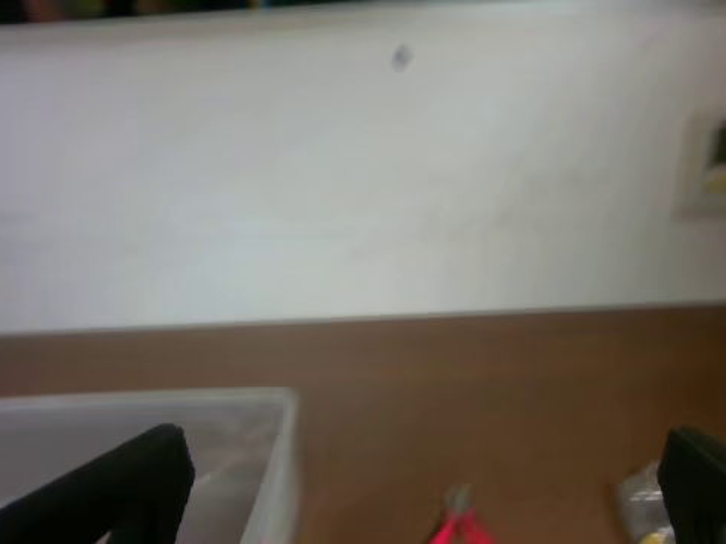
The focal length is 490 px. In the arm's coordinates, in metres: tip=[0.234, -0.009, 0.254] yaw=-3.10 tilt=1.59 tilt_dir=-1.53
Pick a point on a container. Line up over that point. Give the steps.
Container: at (20, 440)
Going straight down, the gripper lands: below the image
Gap right in the image ≈ -0.333 m
Gap up in the image ≈ 0.227 m
Image right, in the arm's axes = (cos(yaw), sin(yaw)) = (cos(-3.10), sin(-3.10)) = (-0.999, -0.042)
Image up, in the arm's axes = (-sin(yaw), cos(yaw)) = (0.042, -0.999)
Move = gap right × image right + gap up × image up = -0.333 × (-0.999, -0.042) + 0.227 × (0.042, -0.999) = (0.342, -0.213) m
Goal = tip + move = (0.234, -0.009) + (0.342, -0.213) = (0.576, -0.222) m
Length of the move = √(0.342² + (-0.213)²) = 0.403 m
Lined up to begin with (within 0.02 m)? 0.403 ≥ 0.02, so no
